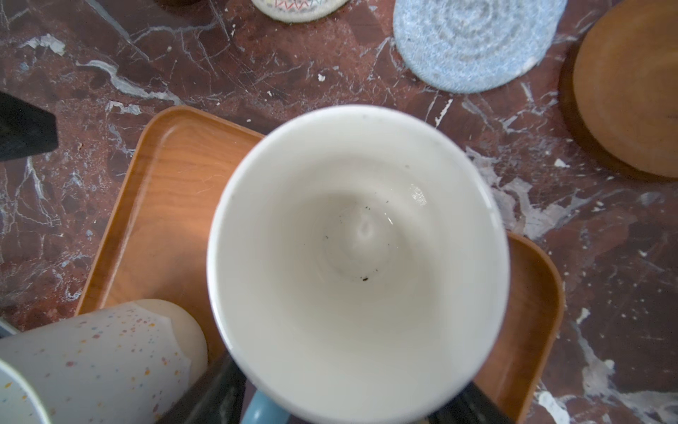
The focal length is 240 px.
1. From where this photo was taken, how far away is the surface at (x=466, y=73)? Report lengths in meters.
0.160 meters
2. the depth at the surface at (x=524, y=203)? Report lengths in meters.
0.157 meters
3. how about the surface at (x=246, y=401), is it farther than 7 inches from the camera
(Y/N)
N
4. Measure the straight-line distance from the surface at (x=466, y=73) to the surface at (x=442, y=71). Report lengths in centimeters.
1.5 centimeters
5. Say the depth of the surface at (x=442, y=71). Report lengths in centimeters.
16.3 centimeters
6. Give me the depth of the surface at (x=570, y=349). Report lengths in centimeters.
14.9 centimeters
